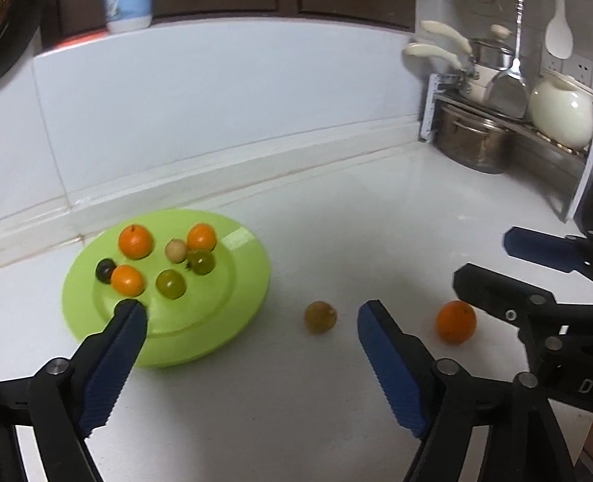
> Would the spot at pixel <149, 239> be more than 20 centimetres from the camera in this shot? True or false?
True.
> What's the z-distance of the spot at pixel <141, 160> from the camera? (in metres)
About 0.364 metres from the camera.
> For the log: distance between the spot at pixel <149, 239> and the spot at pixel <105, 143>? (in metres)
Around 0.140 metres, point to point.
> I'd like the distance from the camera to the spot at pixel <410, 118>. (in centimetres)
I'd say 64.8 centimetres.
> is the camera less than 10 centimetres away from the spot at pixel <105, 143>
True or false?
False.
